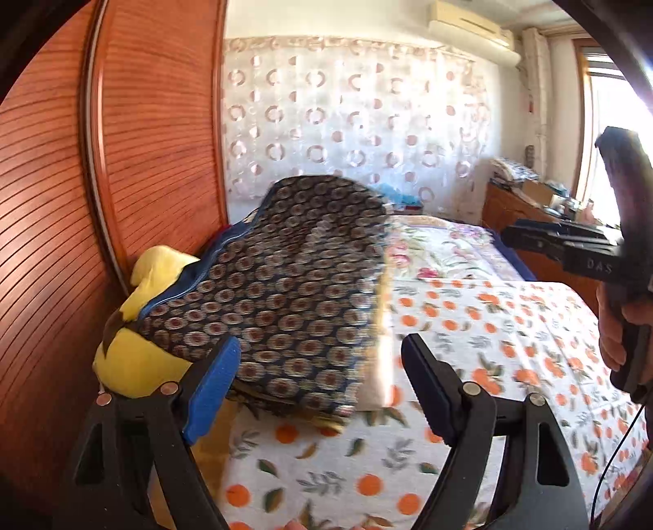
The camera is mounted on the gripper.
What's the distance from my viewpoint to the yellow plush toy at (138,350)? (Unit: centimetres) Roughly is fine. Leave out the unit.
35
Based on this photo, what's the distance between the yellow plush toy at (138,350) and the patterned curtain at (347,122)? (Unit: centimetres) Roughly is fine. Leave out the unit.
187
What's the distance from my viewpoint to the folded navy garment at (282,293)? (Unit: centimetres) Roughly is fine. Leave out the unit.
21
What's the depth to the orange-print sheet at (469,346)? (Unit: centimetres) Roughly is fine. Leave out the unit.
27
